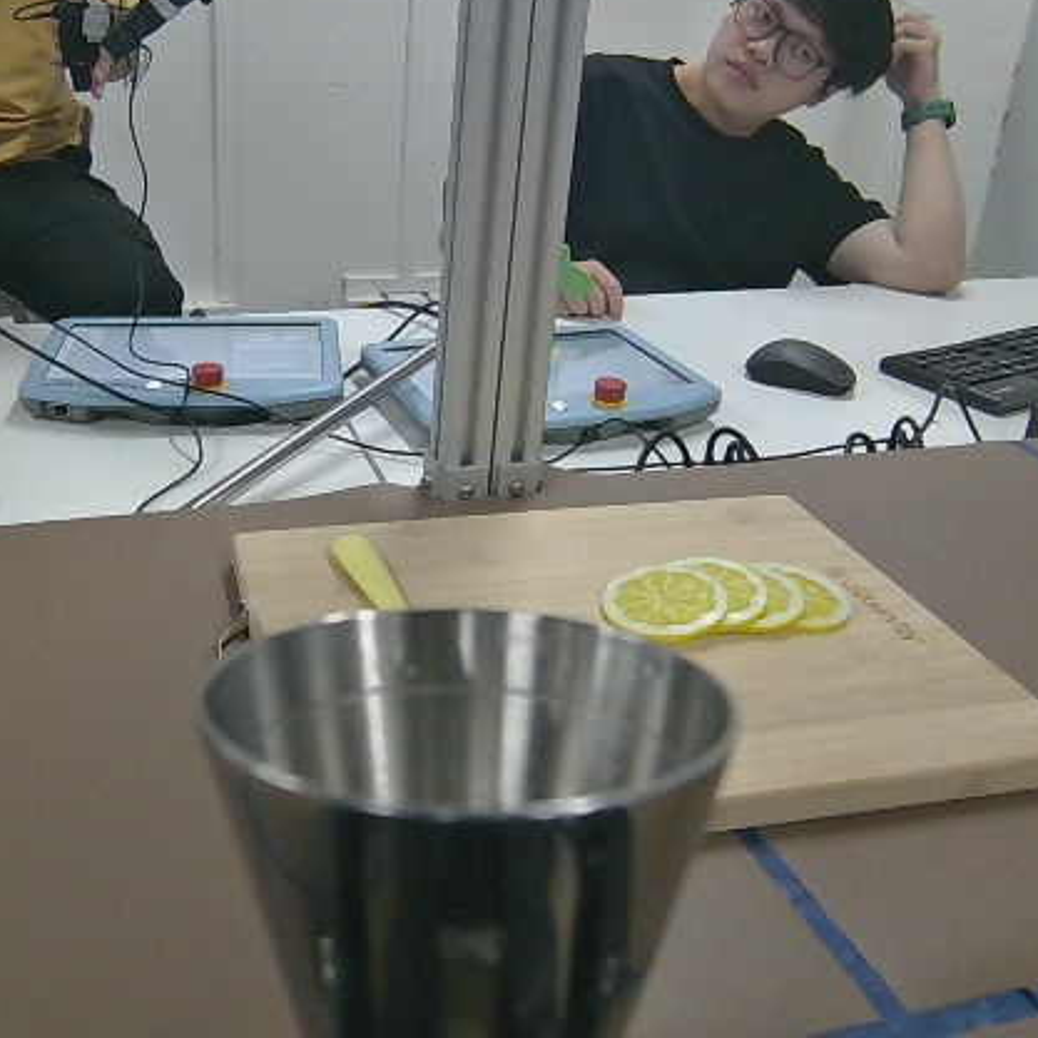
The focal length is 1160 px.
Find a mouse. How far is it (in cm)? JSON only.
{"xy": [792, 364], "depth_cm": 117.4}
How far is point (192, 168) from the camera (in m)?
2.464
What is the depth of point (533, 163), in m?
0.612
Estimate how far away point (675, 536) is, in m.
0.626
